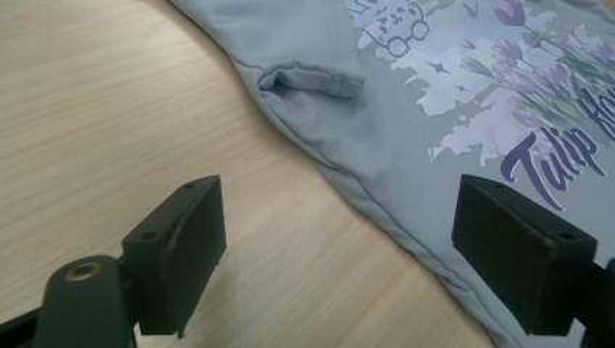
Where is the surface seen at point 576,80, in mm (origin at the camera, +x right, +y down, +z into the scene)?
(198, -69, 230)

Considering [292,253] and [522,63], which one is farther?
[522,63]

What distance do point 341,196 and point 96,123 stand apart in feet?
0.387

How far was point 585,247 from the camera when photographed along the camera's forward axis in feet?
0.206

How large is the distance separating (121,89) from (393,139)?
0.462 feet

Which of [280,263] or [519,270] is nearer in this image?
[519,270]

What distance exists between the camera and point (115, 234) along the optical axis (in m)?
0.120

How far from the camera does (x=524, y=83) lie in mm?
215

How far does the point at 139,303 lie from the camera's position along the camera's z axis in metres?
0.066

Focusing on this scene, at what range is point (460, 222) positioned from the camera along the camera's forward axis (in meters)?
0.096

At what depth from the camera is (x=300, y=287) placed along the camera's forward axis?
121 mm

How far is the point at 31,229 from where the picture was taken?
0.116 meters

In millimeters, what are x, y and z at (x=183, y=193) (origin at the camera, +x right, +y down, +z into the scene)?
(-34, 5, 85)

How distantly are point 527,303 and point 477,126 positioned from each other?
135 mm

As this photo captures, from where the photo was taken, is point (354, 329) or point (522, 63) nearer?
point (354, 329)

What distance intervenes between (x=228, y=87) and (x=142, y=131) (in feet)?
0.162

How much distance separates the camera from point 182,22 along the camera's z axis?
0.192m

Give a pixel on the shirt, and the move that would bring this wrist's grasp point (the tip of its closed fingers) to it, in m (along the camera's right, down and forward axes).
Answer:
[405,109], offset (0.046, -0.045, 0.067)
